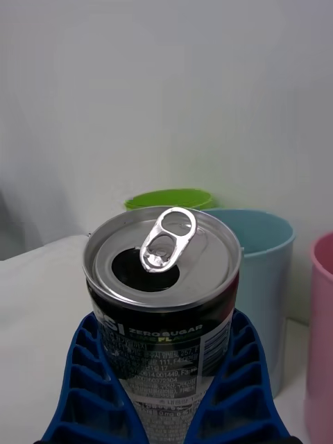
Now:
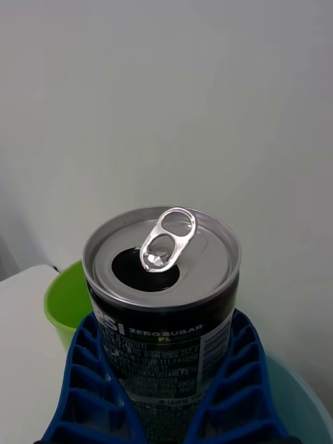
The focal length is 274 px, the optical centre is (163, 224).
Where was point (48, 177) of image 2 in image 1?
[103, 155]
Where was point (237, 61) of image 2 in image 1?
[249, 67]
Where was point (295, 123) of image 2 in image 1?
[278, 99]
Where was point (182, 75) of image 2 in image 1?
[217, 76]
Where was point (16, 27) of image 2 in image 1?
[100, 48]
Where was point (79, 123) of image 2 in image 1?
[139, 111]
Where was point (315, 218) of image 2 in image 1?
[289, 151]
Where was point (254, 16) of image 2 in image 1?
[258, 46]
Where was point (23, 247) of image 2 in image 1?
[60, 226]
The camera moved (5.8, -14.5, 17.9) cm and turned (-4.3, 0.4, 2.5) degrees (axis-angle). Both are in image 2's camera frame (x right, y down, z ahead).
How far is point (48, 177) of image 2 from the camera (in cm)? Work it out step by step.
Same point in image 1: (103, 155)
Lens distortion: small
With the camera's turn undone = (103, 155) rotated by (4.3, -0.4, -2.5) degrees = (96, 135)
Disparity in x = 96 - 48 = 48 px
Pixels from centre = 96 - 163 = -67 px
Depth = (focal length * move right - pixels from centre * move ahead) / disparity = (274 * 5.8 - (-67) * 17.9) / 48 = (1589.2 - (-1199.3)) / 48 = 2788.5 / 48 = 58.1 cm
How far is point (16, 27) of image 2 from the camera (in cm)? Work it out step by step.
Same point in image 1: (100, 48)
Lens distortion: small
With the camera's turn undone = (100, 48) rotated by (4.3, -0.4, -2.5) degrees = (86, 20)
Disparity in x = 86 - 16 = 70 px
Pixels from centre = 86 - 163 = -77 px
Depth = (focal length * move right - pixels from centre * move ahead) / disparity = (274 * 5.8 - (-77) * 17.9) / 70 = (1589.2 - (-1378.3)) / 70 = 2967.5 / 70 = 42.4 cm
